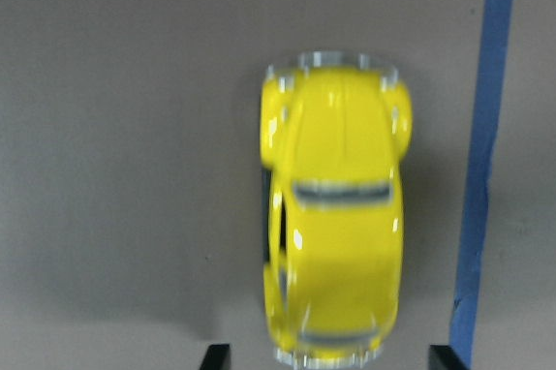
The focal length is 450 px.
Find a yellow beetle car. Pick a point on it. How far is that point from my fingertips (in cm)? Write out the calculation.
Where the fingertips would meet: at (328, 365), depth ≈ 16.0 cm
Yellow beetle car: at (336, 107), depth ≈ 13.0 cm
Ahead = object depth - fingertip depth = 13.0 - 16.0 = -3.0 cm
Right of the fingertips ≈ 0.0 cm
Down from the fingertips ≈ -8.5 cm
Straight-line distance = √(ahead² + right² + down²) = √((-3.0)² + 0.0² + (-8.5)²) = 9.0 cm
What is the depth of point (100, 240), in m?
0.161
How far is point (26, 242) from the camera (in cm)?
15.9
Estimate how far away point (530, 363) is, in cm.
19.1
